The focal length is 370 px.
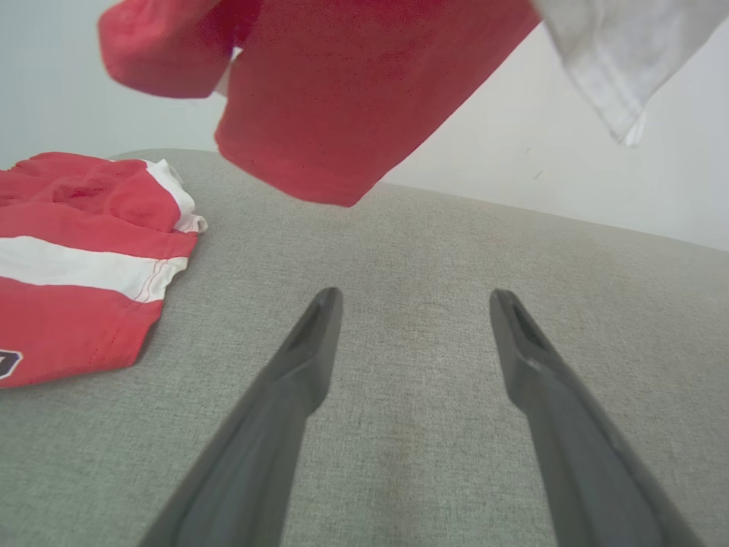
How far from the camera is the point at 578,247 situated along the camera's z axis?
35.8 centimetres

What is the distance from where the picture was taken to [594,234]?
15.51 inches

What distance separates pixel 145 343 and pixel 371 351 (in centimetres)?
12.4

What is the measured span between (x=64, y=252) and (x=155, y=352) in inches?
3.95

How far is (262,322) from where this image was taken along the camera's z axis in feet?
0.747

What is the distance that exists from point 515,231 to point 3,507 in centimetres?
39.9

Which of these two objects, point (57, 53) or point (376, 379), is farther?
point (57, 53)

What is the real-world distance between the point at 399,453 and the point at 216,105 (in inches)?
24.30

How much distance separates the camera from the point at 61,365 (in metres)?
0.180

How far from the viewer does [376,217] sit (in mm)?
353

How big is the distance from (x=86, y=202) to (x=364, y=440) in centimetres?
27.6

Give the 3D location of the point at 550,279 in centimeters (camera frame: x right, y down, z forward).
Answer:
(15.8, 0.4, 29.5)

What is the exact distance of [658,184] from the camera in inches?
23.68

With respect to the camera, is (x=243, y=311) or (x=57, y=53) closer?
(x=243, y=311)

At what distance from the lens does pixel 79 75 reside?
2.024 feet

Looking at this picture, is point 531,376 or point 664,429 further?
point 664,429

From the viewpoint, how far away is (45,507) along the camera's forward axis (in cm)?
14.9

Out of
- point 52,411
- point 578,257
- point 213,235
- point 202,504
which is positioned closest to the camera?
point 202,504

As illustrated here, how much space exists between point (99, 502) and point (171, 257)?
0.152 metres

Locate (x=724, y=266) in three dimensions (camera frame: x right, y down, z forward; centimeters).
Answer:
(41.6, -1.0, 37.4)

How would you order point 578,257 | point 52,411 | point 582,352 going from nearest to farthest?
point 52,411
point 582,352
point 578,257

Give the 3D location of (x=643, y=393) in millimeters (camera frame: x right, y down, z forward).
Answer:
(175, 75, 207)

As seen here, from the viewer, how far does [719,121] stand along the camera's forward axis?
1.760 feet
